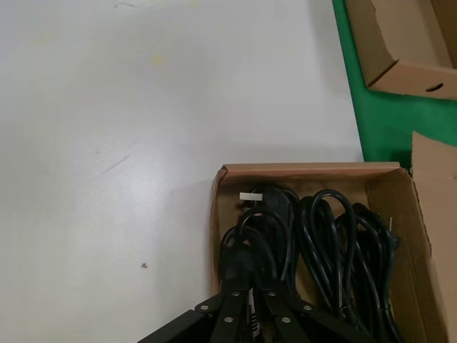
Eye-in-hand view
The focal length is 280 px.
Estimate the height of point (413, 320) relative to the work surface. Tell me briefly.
It's 2.3 cm up.
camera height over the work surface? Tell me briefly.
The camera is at 27.0 cm.
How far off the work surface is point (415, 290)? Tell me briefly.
It's 3.2 cm up.
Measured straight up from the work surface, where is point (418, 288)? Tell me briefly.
Its height is 3.5 cm.
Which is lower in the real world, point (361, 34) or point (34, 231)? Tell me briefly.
Point (34, 231) is lower.
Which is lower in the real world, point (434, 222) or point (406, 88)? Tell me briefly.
It's point (406, 88).
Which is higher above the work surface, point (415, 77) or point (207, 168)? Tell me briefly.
It's point (415, 77).
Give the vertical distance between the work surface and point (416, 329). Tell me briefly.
It's 2.4 cm up.
